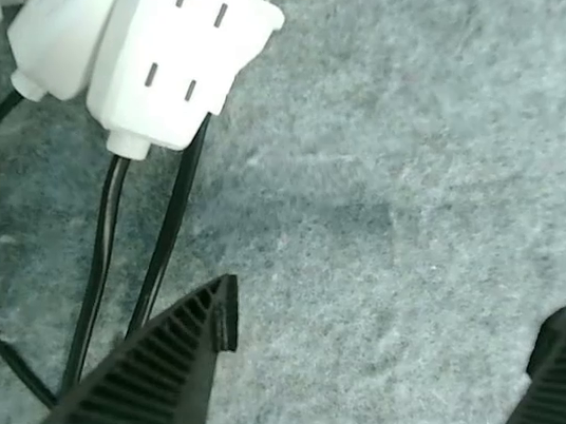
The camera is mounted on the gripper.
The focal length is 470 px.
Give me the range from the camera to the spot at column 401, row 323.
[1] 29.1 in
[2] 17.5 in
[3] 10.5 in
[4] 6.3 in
4
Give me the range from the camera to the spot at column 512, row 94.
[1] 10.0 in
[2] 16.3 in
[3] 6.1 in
3
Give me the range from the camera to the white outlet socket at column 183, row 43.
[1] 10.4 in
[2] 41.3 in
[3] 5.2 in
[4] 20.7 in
3
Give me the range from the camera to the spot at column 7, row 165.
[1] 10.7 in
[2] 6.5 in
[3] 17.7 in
2
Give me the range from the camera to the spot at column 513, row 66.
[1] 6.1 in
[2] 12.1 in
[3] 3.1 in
1
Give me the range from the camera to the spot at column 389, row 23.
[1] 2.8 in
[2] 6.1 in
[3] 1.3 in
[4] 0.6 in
2
